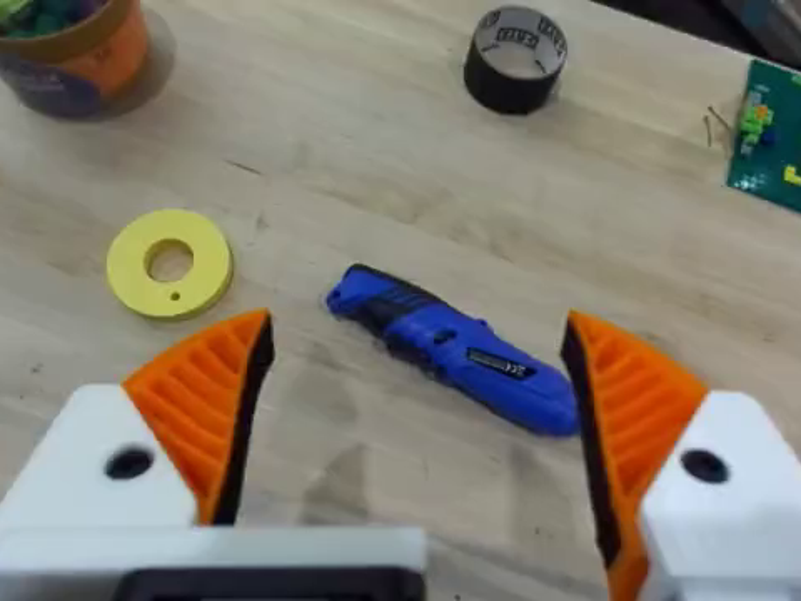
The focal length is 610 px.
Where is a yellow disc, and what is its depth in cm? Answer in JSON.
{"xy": [162, 299], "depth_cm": 44.8}
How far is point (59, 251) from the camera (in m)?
0.470
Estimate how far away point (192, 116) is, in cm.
52.5
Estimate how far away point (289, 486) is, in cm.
42.6
